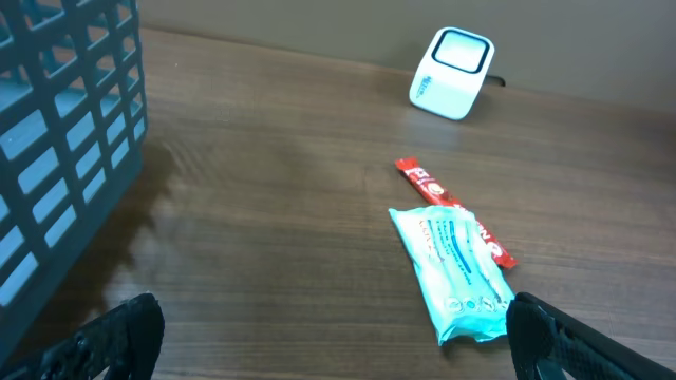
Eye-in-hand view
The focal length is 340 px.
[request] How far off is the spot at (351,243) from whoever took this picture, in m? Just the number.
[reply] 0.301
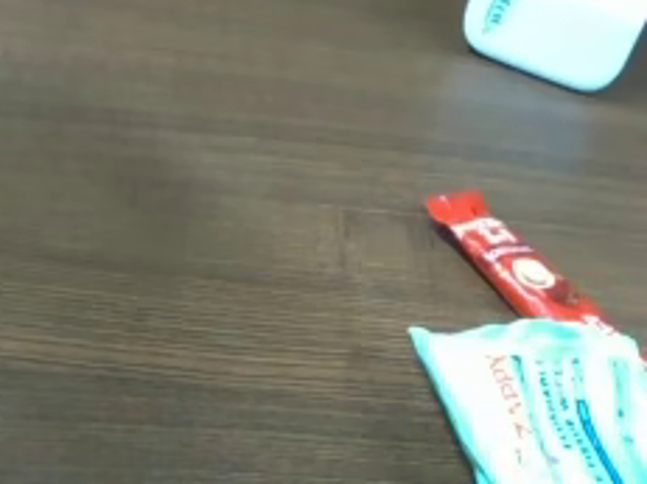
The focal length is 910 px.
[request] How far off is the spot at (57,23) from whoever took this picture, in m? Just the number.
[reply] 0.454
